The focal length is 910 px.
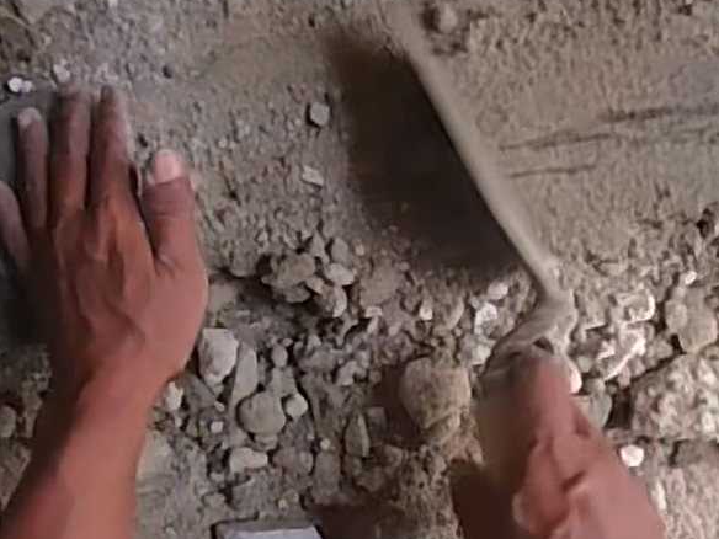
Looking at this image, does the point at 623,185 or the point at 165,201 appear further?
the point at 623,185

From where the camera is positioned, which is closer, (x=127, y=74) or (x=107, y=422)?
(x=107, y=422)

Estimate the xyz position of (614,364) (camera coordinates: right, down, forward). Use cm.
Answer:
(12.8, 5.0, 48.5)

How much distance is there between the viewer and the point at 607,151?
490 mm

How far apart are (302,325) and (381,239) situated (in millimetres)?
68

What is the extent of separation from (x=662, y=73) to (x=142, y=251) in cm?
27.7

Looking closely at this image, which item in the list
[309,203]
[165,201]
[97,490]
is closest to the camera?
[97,490]

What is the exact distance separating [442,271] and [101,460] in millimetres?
194

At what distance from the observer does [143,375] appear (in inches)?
15.73

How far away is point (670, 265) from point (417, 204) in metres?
0.134

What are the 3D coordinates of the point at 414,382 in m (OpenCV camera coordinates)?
(0.027, 0.057, 0.464)

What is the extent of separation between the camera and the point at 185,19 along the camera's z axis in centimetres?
49.8

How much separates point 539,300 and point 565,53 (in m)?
0.146

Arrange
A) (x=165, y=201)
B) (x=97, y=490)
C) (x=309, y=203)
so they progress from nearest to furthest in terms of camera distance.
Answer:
(x=97, y=490), (x=165, y=201), (x=309, y=203)

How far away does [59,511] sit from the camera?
13.68 inches

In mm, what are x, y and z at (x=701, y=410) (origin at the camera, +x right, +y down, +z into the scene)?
(167, 72, 475)

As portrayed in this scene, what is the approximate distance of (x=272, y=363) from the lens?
504 millimetres

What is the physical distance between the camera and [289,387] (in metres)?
0.497

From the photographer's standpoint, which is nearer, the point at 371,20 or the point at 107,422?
the point at 107,422

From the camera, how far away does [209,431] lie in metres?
0.493

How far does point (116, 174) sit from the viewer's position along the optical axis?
42.6 centimetres

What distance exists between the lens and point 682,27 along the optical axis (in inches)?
19.73

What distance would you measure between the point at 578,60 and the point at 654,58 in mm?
37
